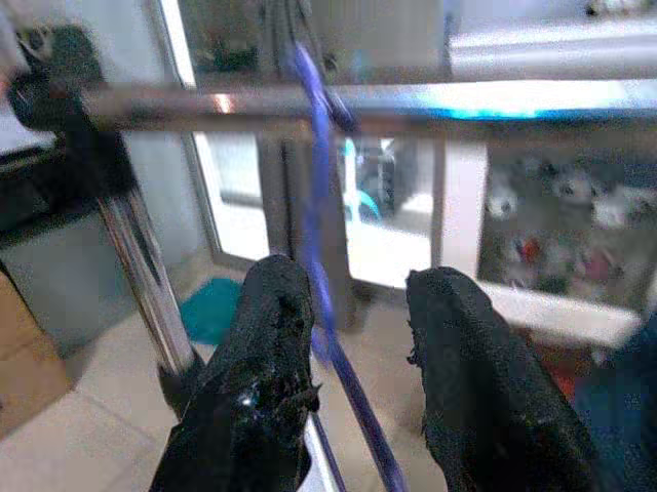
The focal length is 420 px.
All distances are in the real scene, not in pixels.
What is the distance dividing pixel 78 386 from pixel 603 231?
130.1 centimetres

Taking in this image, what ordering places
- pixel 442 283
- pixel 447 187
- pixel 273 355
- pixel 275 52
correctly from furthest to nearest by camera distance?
pixel 275 52, pixel 447 187, pixel 442 283, pixel 273 355

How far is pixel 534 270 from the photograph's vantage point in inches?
26.11

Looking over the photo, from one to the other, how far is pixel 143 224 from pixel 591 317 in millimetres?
661

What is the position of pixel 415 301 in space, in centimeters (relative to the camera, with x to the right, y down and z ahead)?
(1.9, 1.4, 9.2)

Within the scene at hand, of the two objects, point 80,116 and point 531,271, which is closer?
point 80,116

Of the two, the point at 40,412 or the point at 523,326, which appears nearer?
the point at 523,326

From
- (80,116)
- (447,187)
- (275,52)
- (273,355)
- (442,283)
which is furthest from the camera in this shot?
(275,52)

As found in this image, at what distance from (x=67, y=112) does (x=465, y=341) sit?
0.178 metres

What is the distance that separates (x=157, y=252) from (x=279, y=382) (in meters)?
0.198

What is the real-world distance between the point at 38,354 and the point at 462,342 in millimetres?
1268

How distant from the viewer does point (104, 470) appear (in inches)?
36.14

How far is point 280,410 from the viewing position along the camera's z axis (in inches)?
2.46

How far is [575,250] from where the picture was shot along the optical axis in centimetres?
63.9

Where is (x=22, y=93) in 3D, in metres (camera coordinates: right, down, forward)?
(-0.133, -0.064, 0.179)

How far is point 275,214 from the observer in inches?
42.49

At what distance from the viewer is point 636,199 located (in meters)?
0.568

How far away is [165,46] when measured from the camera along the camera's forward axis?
1286 millimetres

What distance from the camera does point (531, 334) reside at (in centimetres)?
68.6

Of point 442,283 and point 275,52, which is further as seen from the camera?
point 275,52

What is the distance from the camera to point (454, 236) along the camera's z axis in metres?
0.633

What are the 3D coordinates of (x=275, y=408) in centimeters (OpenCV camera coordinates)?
(-0.8, 2.6, 6.3)
